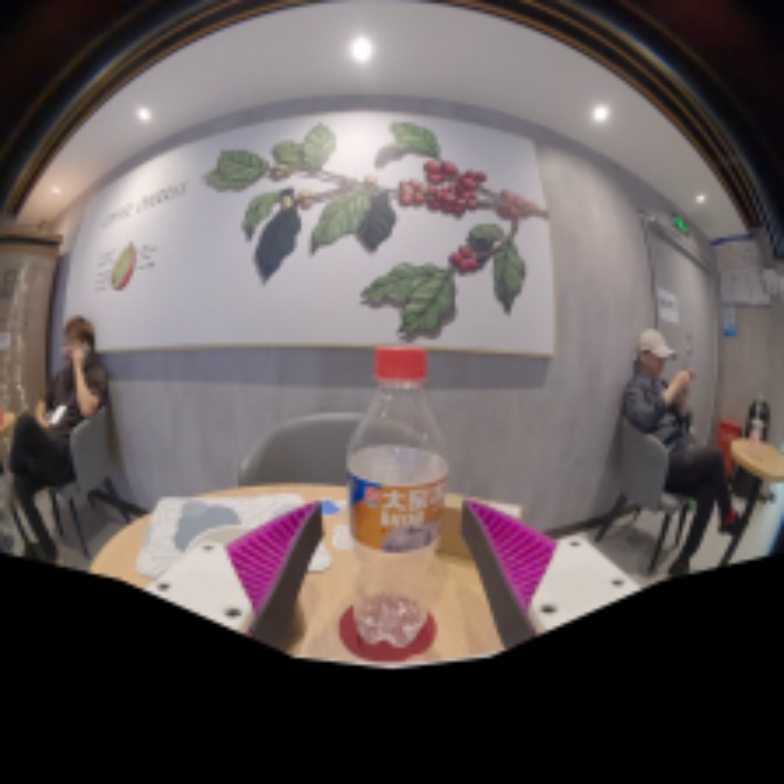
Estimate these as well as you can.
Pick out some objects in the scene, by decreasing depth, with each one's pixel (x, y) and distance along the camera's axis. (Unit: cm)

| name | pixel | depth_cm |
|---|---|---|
| coffee plant wall picture | [365, 225] | 113.0 |
| gray chair | [309, 449] | 108.0 |
| brown cardboard box | [453, 544] | 33.9 |
| white cloth | [173, 523] | 32.9 |
| red round coaster | [348, 628] | 21.4 |
| plastic bottle | [397, 467] | 15.8 |

